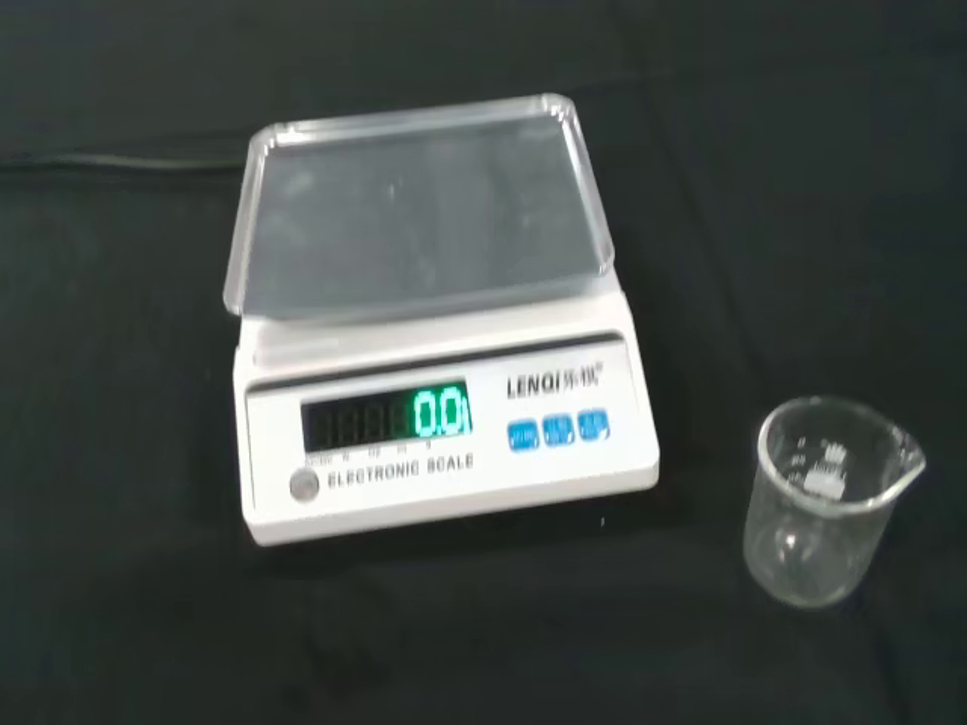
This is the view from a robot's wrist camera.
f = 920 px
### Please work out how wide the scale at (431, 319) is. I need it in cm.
18.5cm

